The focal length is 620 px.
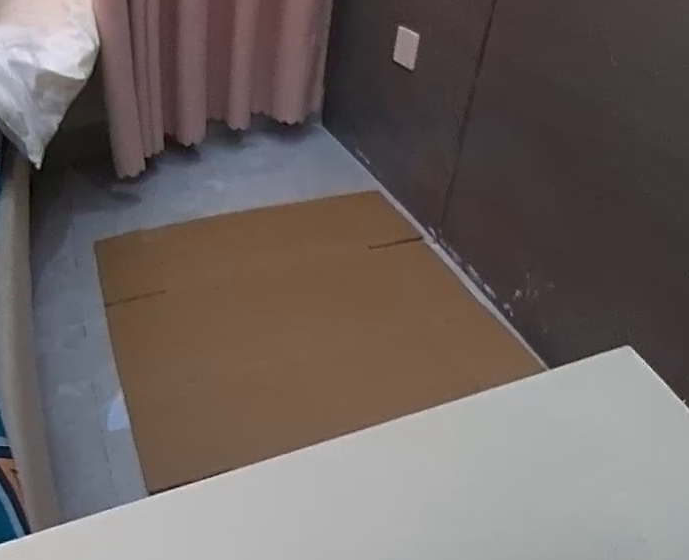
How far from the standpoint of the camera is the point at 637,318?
0.84 metres

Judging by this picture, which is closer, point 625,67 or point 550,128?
point 625,67

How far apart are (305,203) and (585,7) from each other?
798 mm

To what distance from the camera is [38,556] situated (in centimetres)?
25.2

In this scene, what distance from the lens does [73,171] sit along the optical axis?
1.55m

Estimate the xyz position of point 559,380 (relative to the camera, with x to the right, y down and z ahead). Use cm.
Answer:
(13.8, 6.1, 37.5)

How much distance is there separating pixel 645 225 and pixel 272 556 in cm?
74.7

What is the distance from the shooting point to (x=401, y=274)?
1.25 metres

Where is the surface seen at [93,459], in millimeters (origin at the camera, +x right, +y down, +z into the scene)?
(-376, 242, 830)

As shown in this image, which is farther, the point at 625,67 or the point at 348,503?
the point at 625,67

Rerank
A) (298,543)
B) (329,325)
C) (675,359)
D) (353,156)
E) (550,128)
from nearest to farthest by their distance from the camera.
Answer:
1. (298,543)
2. (675,359)
3. (550,128)
4. (329,325)
5. (353,156)

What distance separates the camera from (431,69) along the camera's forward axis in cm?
126.7

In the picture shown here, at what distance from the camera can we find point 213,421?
907mm

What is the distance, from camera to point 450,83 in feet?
3.99

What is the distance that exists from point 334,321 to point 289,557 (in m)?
0.85

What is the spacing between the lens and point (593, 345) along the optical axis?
0.94 meters

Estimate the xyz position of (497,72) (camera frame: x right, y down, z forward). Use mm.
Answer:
(264, -396, 1075)

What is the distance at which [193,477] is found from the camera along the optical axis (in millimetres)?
821

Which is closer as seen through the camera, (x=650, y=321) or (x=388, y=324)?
(x=650, y=321)

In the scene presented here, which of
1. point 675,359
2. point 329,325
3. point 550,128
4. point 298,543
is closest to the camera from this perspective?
point 298,543

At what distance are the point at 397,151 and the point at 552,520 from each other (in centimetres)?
125.1

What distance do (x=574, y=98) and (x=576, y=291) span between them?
32.0 cm

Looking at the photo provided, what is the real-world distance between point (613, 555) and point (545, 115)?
0.84 m
